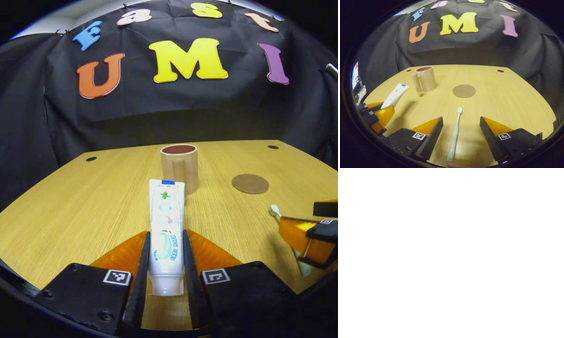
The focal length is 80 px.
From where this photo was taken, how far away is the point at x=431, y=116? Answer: About 206 millimetres
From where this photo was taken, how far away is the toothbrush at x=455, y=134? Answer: About 141 millimetres
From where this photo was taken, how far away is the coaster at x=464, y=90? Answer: About 309 millimetres
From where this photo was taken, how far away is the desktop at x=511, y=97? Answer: About 226 millimetres
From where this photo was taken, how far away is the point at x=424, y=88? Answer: About 325 millimetres
